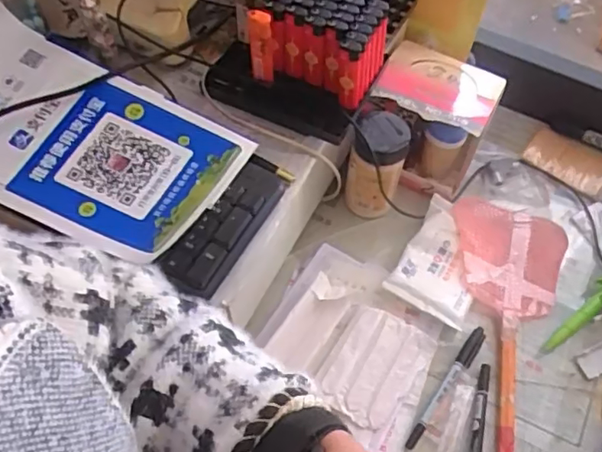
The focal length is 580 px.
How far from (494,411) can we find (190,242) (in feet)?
1.031

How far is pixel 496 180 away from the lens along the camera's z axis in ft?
2.117

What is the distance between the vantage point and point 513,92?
690mm

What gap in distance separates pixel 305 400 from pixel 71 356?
0.372 feet

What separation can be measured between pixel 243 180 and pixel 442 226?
0.230m

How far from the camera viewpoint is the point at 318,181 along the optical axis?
0.575 metres

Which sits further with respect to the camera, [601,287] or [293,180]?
[601,287]

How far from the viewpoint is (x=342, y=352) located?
53.3 centimetres

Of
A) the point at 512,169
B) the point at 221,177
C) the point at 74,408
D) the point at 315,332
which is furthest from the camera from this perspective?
the point at 512,169

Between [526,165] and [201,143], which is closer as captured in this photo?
[201,143]

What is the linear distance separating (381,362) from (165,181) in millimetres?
251

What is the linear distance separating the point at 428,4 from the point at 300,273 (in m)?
0.331

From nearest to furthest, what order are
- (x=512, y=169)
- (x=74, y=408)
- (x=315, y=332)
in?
(x=74, y=408) < (x=315, y=332) < (x=512, y=169)

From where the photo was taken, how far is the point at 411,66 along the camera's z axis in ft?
2.060

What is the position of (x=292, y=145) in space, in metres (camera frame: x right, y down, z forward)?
(-0.006, -0.073, 0.535)

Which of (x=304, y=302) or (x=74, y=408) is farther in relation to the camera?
(x=304, y=302)

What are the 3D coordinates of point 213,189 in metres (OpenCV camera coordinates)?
(-0.069, -0.029, 0.475)

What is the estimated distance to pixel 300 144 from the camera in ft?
1.756

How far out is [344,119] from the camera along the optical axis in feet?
1.734

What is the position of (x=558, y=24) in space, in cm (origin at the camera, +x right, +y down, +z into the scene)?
(89.7, -69.9, 197.1)

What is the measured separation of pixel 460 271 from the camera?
582 mm

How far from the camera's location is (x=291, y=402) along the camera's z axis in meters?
0.287

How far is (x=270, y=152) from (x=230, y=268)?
0.418ft
